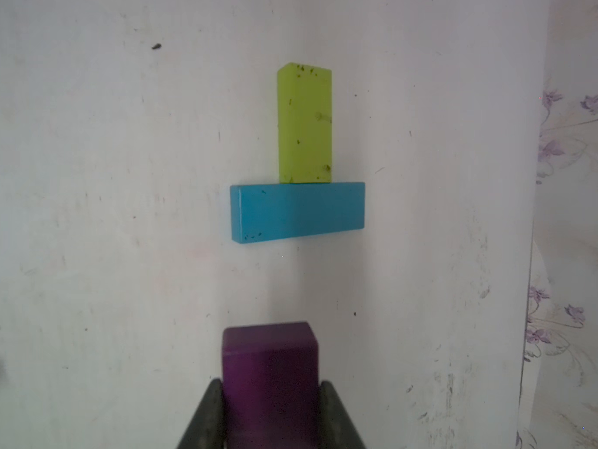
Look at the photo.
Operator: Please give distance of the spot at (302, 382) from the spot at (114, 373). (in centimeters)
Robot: 11.2 centimetres
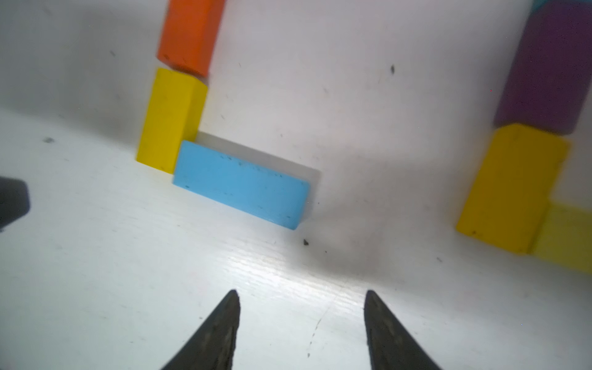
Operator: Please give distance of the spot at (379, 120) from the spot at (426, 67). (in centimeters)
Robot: 3.9 centimetres
